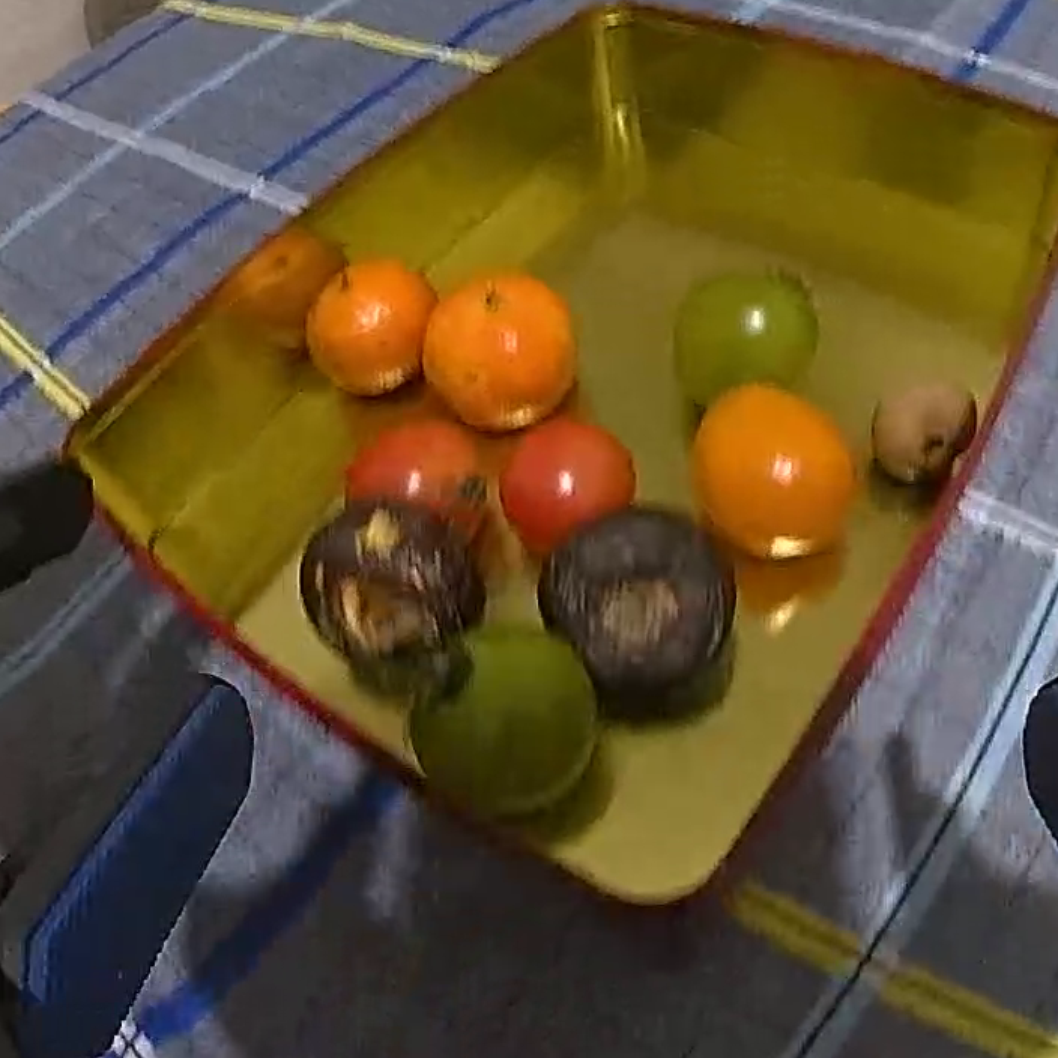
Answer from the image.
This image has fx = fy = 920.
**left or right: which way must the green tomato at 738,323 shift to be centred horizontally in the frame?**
Left.

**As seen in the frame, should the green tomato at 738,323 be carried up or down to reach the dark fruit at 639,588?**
Down.

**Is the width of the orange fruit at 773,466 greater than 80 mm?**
Nope.

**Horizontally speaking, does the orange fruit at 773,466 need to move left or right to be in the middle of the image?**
Left.

